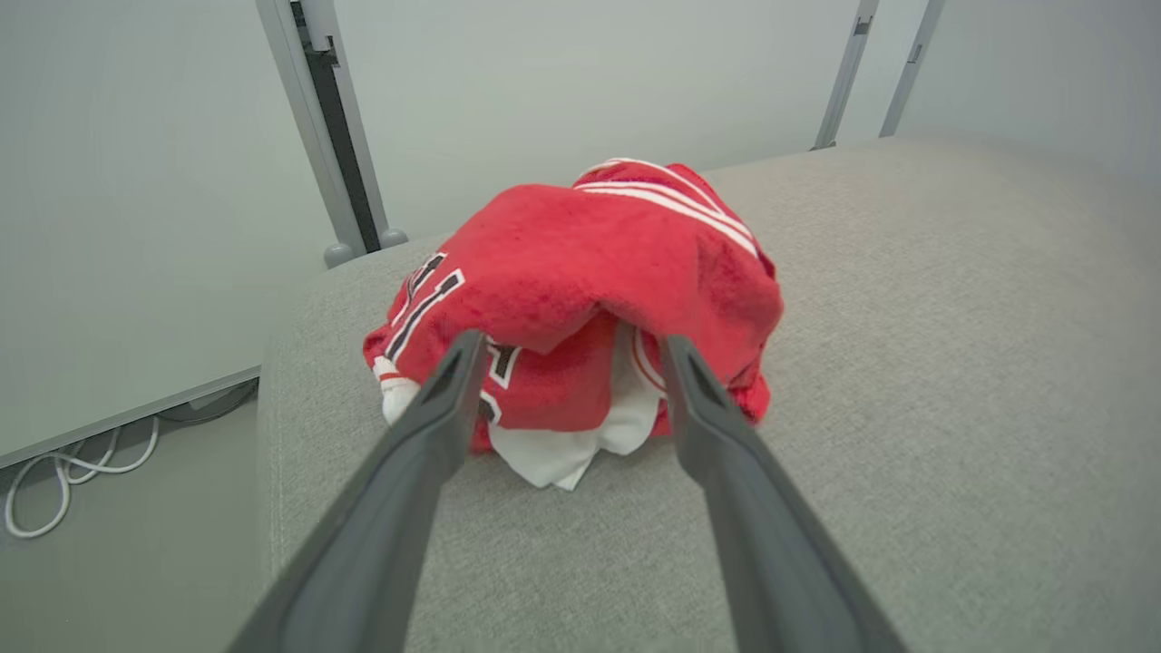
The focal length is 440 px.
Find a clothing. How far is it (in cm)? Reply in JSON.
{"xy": [590, 263], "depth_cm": 14.7}
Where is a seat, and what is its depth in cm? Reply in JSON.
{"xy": [906, 363], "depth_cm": 27.5}
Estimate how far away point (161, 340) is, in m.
0.586
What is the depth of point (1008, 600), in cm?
17.8
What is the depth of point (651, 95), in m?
0.793
